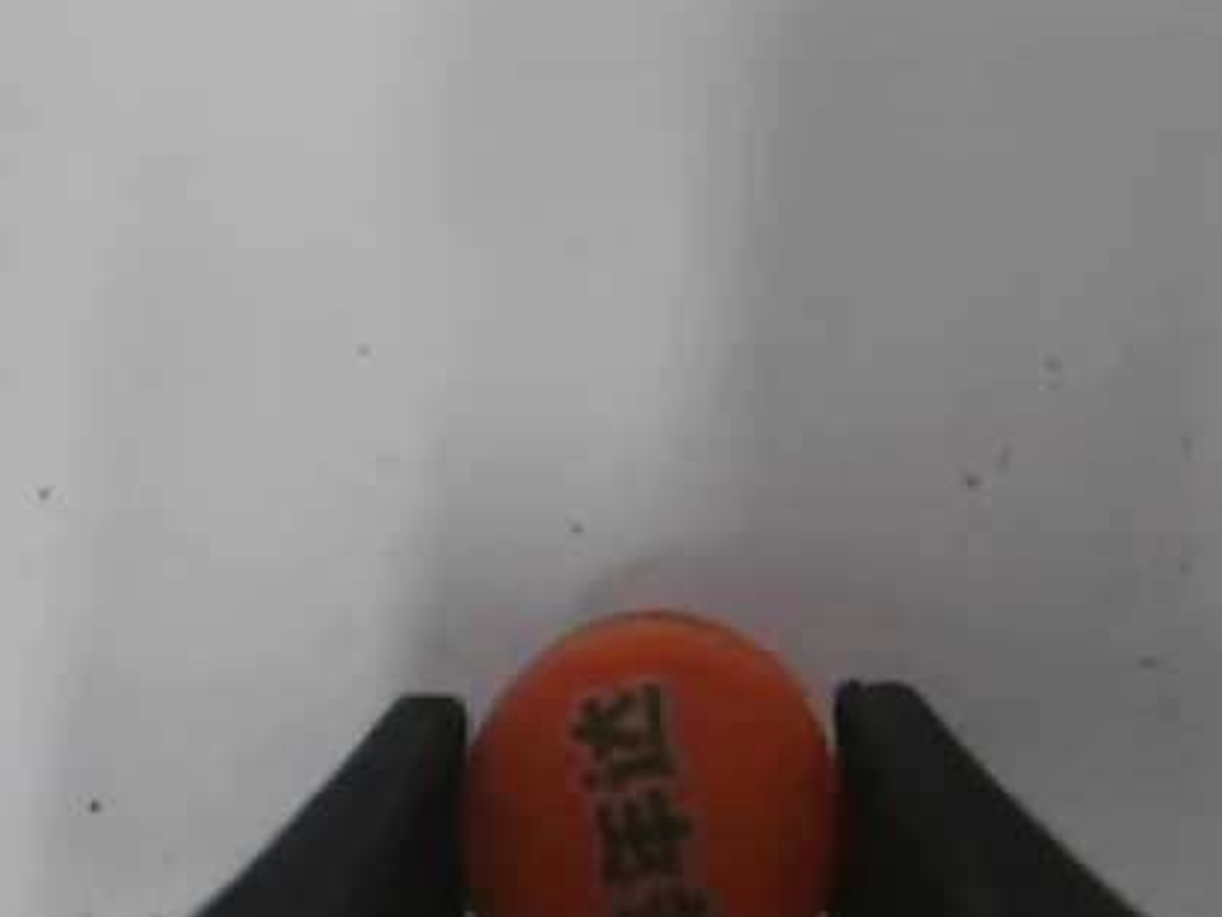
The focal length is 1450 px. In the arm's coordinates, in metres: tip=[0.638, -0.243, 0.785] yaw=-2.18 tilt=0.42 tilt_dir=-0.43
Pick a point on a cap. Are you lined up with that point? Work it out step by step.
Cap: at (652, 856)
Going straight down, the gripper lands at: (652, 807)
Error right in the picture ≈ 0.002 m
Error up in the picture ≈ 0.001 m
Picture right, in the arm's axes = (cos(yaw), sin(yaw)) = (cos(-2.18), sin(-2.18)) = (-0.572, -0.820)
Picture up, in the arm's axes = (-sin(yaw), cos(yaw)) = (0.820, -0.572)
Move = error right × picture right + error up × picture up = 0.002 × (-0.572, -0.820) + 0.001 × (0.820, -0.572) = (0.000, -0.002) m
Goal = tip + move = (0.638, -0.243) + (0.000, -0.002) = (0.638, -0.245) m
Distance to move = √(0.000² + (-0.002)²) = 0.002 m
Lined up (within 0.02 m)? 0.002 < 0.02, so yes
